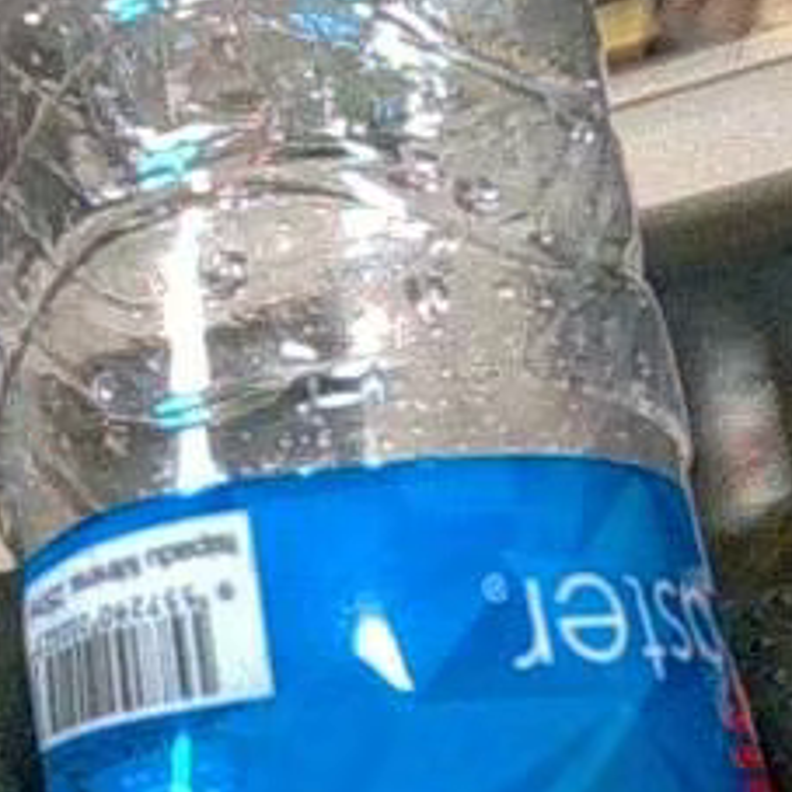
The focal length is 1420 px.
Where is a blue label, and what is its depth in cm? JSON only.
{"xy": [399, 734], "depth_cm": 6.8}
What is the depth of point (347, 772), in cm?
6.8
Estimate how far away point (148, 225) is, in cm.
8.1
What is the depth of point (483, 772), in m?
0.069
